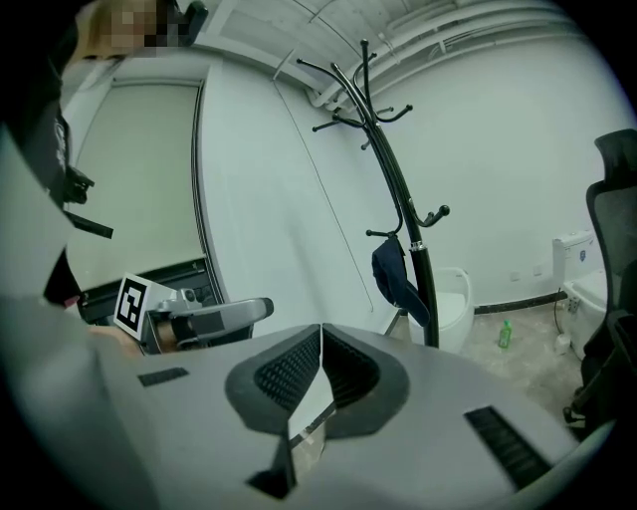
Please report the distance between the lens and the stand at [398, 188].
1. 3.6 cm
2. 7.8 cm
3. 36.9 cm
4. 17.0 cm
3.
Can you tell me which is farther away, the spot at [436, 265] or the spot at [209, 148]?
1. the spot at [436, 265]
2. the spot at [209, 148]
1.
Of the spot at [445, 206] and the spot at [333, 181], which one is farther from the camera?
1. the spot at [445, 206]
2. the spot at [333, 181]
2.
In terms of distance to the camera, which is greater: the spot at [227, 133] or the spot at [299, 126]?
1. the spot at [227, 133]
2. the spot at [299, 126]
2.
